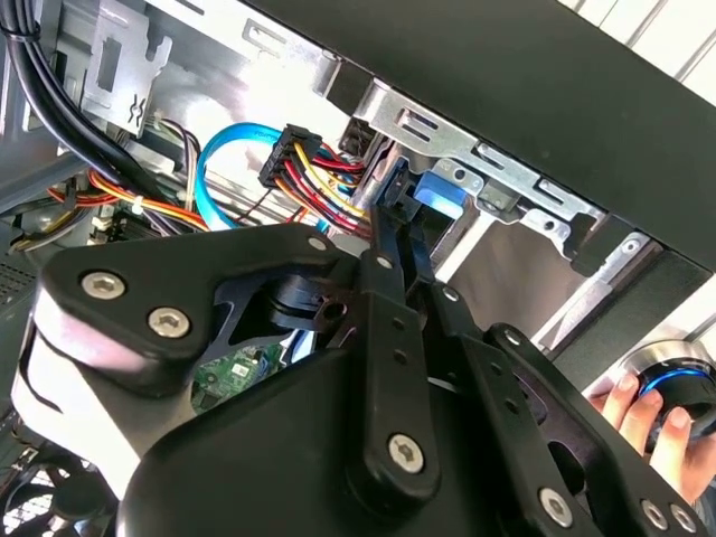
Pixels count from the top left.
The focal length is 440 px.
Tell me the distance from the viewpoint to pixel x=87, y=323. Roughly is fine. 6cm
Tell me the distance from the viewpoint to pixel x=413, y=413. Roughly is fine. 7cm
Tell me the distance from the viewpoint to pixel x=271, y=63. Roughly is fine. 12cm
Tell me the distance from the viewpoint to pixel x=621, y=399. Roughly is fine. 35cm
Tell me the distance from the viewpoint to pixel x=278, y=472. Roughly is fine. 6cm
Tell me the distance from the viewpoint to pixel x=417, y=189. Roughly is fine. 14cm
